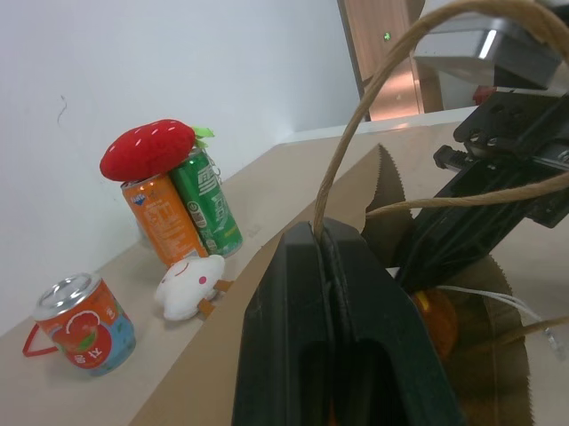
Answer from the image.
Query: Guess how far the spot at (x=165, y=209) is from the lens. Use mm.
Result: Depth: 424 mm.
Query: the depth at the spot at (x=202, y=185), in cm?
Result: Looks like 45.2 cm.
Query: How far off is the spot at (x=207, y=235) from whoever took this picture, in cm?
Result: The depth is 46.0 cm.
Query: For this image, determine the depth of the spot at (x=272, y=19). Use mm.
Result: Somewhere near 893 mm.
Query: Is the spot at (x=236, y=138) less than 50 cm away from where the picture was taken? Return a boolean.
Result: False
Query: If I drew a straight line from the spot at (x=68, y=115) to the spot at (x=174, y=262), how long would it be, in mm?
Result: I get 319 mm.
